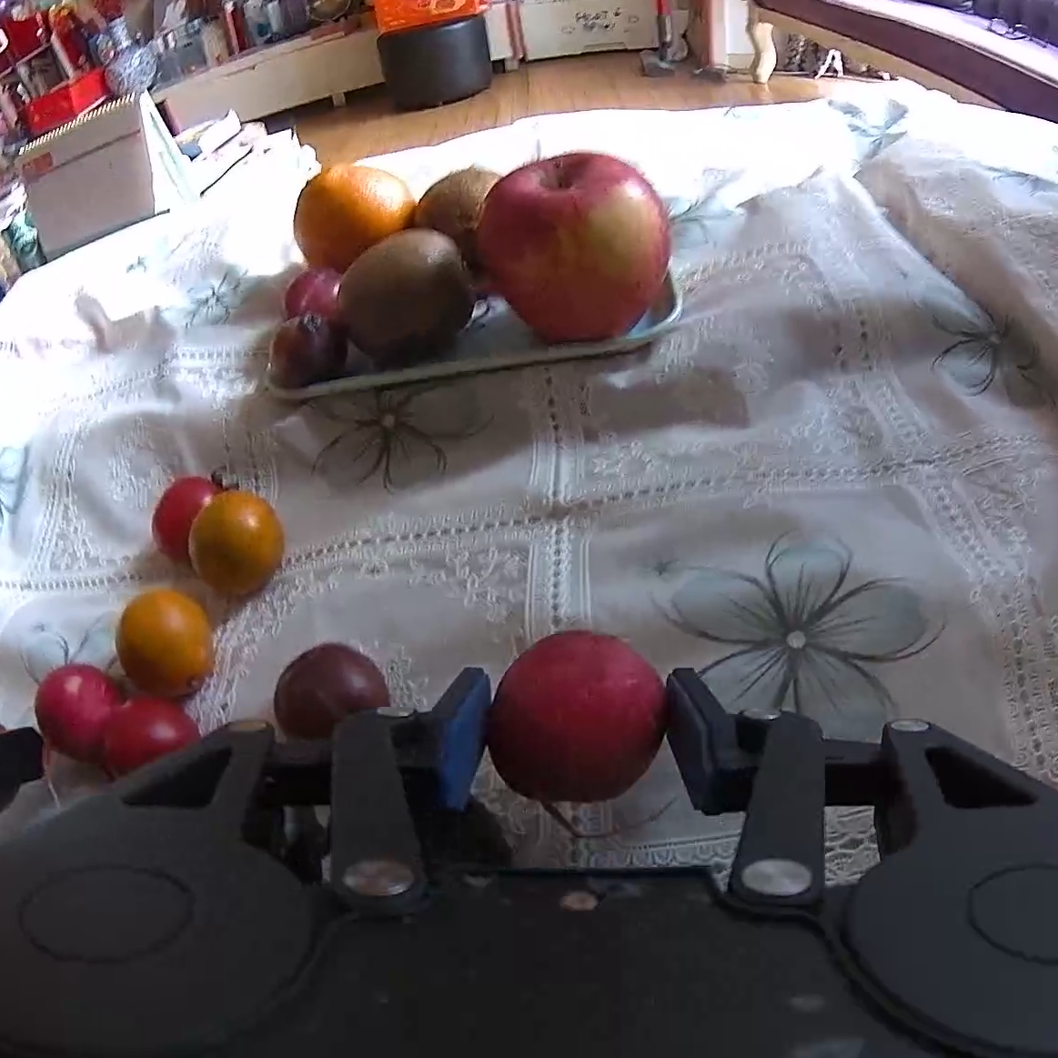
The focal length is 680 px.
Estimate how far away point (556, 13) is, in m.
2.101
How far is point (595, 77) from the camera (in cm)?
202.0
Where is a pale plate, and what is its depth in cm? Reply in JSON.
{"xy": [495, 341], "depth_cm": 27.8}
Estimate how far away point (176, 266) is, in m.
0.406
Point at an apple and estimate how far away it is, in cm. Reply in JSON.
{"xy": [570, 230], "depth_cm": 22.2}
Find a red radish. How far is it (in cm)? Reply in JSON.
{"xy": [575, 723], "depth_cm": 11.7}
